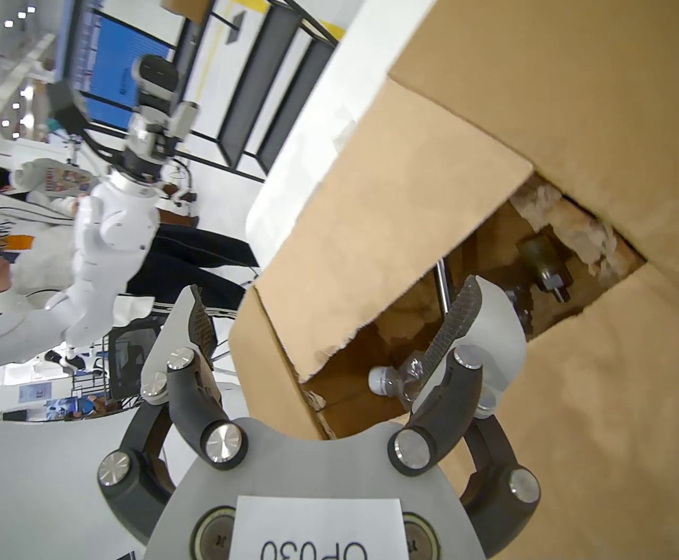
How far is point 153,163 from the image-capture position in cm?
35.2

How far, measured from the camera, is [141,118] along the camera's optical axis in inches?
12.65

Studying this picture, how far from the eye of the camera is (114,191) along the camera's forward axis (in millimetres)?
365

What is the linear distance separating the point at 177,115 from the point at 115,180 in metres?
0.150

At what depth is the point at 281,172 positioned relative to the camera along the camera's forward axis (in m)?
0.523

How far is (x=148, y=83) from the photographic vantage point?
324mm

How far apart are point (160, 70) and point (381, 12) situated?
33.5 centimetres

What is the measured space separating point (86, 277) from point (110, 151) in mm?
231

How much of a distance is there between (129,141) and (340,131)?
309mm

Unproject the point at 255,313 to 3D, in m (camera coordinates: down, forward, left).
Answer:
(0.047, 0.291, 0.082)

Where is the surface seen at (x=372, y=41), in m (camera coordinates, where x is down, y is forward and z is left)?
(-0.357, 0.372, -0.071)

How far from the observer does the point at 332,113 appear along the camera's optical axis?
1.404 feet

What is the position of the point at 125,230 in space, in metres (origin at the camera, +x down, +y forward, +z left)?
(-0.065, 0.390, 0.314)

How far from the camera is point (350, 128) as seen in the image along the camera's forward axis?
0.399 m

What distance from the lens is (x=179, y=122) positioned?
30.0 cm

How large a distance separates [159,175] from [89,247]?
165mm

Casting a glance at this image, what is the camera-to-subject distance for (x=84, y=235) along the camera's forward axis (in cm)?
38.0

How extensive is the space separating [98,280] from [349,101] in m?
0.539
